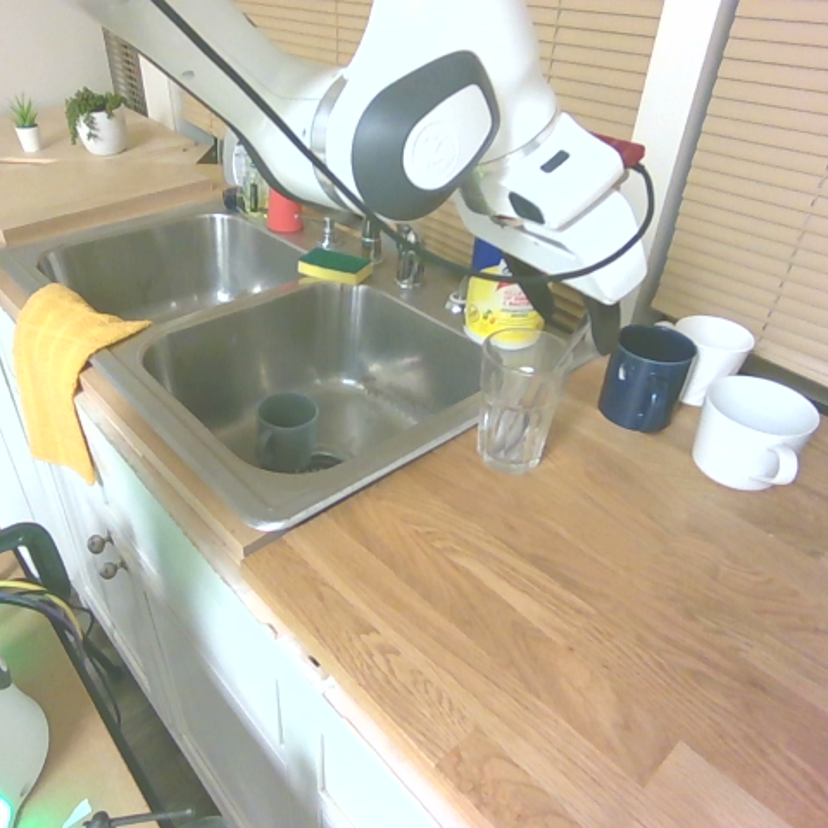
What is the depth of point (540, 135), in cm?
45.9
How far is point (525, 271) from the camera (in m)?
0.619
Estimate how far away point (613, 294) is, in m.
0.481
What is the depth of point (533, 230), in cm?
52.3
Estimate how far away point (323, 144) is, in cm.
42.1
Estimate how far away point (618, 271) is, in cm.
47.2
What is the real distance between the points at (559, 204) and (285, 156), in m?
0.186
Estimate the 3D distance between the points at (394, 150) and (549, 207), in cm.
11.9
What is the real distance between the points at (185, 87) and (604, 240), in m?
0.297
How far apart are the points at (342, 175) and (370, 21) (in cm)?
9.2
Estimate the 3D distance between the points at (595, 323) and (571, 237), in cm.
11.9
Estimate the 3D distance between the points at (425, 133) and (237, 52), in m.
0.144
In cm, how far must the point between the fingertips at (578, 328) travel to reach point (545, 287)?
5.0
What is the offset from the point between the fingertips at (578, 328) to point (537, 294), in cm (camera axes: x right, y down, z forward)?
-3.4, -3.4, 1.3
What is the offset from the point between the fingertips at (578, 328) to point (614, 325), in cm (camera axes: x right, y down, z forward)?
0.9, 0.5, -6.0
